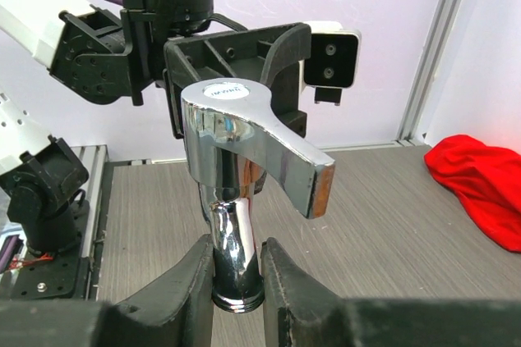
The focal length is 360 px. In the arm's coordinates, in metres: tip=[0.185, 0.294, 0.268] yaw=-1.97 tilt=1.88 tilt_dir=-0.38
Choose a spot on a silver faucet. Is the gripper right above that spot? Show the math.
Silver faucet: at (240, 143)
Going straight down, the gripper lands at: (237, 244)
Offset right in the picture ~ -0.003 m
Offset up in the picture ~ -0.022 m, after correcting for the viewing angle (in raw pixels, the point is above the landing spot)
Picture right, in the arm's axes = (cos(yaw), sin(yaw)) = (cos(-1.97), sin(-1.97)) = (-0.389, -0.921)
Picture up, in the arm's axes = (-sin(yaw), cos(yaw)) = (0.921, -0.389)
Move = offset right * picture right + offset up * picture up = -0.003 * (-0.389, -0.921) + (-0.022) * (0.921, -0.389) = (-0.019, 0.011) m
Goal = tip + move = (0.185, 0.294) + (-0.019, 0.011) = (0.166, 0.305) m
Distance to move = sqrt((-0.019)**2 + 0.011**2) = 0.022 m
Lined up (within 0.02 m)? 0.022 >= 0.02, so no
